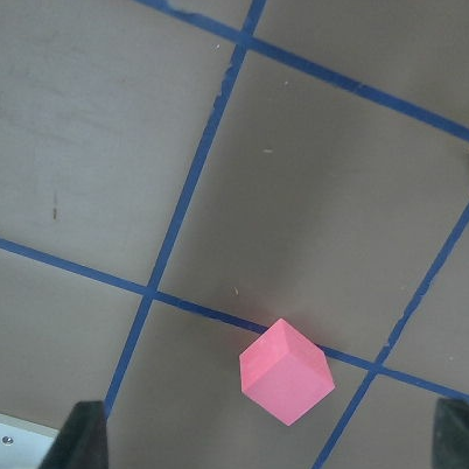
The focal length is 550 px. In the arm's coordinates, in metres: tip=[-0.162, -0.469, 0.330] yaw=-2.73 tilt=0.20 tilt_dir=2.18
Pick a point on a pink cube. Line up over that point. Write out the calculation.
Pink cube: at (286, 376)
Where the gripper would land: (236, 171)
Offset right in the picture ≈ 0.039 m
Offset up in the picture ≈ -0.171 m
Picture right, in the arm's axes = (cos(yaw), sin(yaw)) = (cos(-2.73), sin(-2.73)) = (-0.916, -0.400)
Picture up, in the arm's axes = (-sin(yaw), cos(yaw)) = (0.400, -0.916)
Move = offset right * picture right + offset up * picture up = 0.039 * (-0.916, -0.400) + (-0.171) * (0.400, -0.916) = (-0.104, 0.141) m
New position = tip + move = (-0.162, -0.469) + (-0.104, 0.141) = (-0.266, -0.328) m
Length of the move = sqrt((-0.104)^2 + 0.141^2) = 0.175 m
Lined up to begin with (within 0.02 m)? 0.175 >= 0.02, so no
